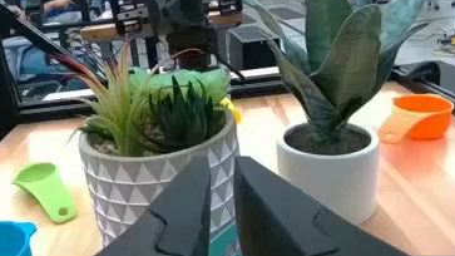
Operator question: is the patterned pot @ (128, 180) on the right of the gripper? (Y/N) N
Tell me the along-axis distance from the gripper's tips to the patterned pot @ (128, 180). 15.4 cm
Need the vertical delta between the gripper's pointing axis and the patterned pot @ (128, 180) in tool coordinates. Down: 9.1 cm
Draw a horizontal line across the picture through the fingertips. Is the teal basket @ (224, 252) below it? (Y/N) Y
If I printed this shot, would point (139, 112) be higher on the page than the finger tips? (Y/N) Y
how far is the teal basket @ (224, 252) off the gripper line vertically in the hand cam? Down: 13.6 cm
